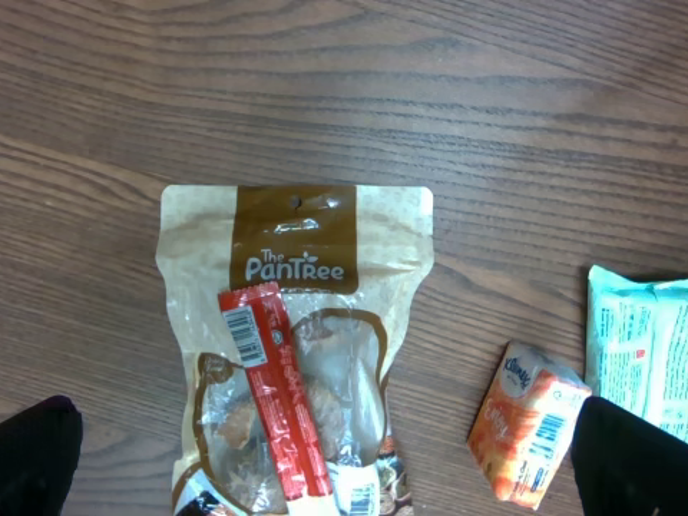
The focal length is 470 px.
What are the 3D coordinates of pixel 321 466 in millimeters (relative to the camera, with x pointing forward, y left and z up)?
(260, 13, -117)

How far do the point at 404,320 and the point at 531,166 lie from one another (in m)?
0.116

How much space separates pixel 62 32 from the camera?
0.250 metres

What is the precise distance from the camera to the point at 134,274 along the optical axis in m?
0.273

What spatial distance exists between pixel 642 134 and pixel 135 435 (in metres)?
0.357

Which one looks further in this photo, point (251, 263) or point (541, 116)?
point (541, 116)

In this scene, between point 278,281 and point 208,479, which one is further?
point 208,479

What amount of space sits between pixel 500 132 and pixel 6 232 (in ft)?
0.972

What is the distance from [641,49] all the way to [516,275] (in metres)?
0.145

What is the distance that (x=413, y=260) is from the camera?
0.865ft

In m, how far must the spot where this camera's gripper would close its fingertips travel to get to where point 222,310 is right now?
0.162

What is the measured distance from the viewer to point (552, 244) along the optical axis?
284 mm

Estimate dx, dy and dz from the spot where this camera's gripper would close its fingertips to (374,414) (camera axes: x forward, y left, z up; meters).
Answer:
(0.177, -0.024, -0.058)

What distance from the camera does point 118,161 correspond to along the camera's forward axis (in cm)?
26.2

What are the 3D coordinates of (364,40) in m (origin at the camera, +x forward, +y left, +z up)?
(0.260, -0.011, 0.121)

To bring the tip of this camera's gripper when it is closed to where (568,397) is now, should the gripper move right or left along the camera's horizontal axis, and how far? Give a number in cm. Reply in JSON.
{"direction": "right", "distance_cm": 12.0}

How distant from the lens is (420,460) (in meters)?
0.302

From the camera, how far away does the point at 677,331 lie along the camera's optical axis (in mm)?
268

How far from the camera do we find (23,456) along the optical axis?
0.223 ft

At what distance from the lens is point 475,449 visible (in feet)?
0.945

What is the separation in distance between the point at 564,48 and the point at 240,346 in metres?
0.245

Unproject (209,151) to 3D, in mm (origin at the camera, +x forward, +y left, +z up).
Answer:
(264, 77, 61)

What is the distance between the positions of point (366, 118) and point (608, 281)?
0.169m

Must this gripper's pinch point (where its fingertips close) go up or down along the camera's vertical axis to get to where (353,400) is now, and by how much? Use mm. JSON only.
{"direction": "down", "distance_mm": 48}
